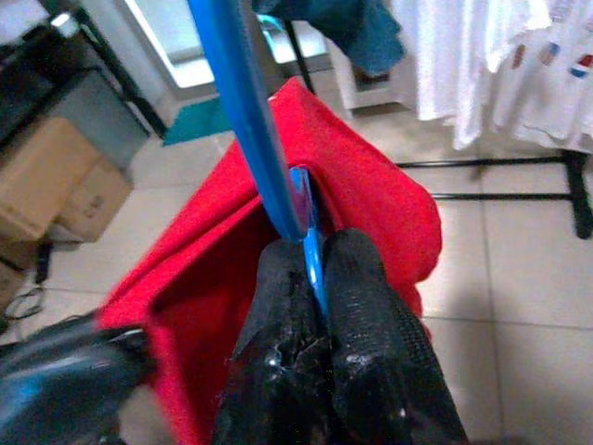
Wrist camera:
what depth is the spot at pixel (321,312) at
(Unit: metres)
0.069 m.
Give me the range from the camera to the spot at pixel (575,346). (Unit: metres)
0.810 m.
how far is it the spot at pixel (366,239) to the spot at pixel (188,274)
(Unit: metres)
0.047 m.
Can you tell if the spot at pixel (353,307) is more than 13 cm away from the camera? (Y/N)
N.
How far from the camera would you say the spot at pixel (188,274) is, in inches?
3.9 in.
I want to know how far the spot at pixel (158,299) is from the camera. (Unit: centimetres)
10.1 cm.
